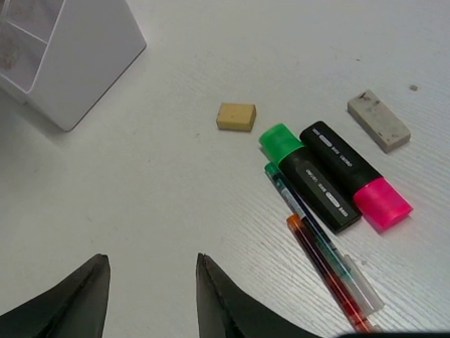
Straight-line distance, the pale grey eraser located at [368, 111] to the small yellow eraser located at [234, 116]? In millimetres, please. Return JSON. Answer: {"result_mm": 111}
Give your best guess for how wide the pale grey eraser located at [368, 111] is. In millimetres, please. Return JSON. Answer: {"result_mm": 24}
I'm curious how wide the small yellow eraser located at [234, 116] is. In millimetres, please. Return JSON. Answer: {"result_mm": 34}
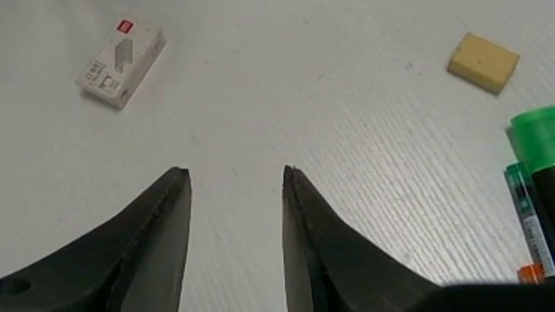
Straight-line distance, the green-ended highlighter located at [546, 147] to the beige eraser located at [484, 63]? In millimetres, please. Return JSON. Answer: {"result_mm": 58}
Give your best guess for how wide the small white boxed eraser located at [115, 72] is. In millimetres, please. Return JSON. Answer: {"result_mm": 30}
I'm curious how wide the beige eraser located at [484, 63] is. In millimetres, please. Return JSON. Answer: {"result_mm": 32}
